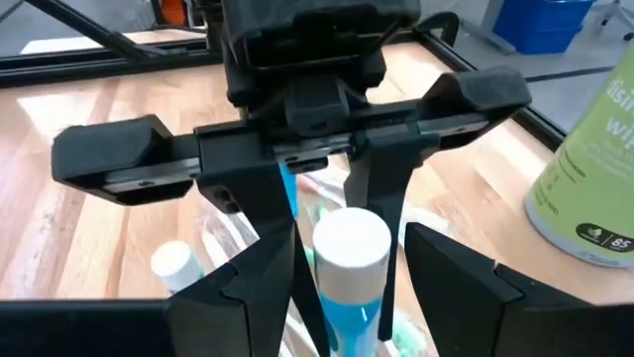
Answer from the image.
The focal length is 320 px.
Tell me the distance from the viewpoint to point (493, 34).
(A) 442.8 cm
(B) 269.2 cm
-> (B)
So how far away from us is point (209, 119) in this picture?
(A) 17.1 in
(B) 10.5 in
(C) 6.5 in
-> (A)
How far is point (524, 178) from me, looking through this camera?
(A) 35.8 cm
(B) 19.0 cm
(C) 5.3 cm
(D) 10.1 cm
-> (A)
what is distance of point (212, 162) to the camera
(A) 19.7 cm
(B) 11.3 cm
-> (B)
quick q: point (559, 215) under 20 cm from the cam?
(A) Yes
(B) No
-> (B)
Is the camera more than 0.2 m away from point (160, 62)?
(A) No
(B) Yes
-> (B)
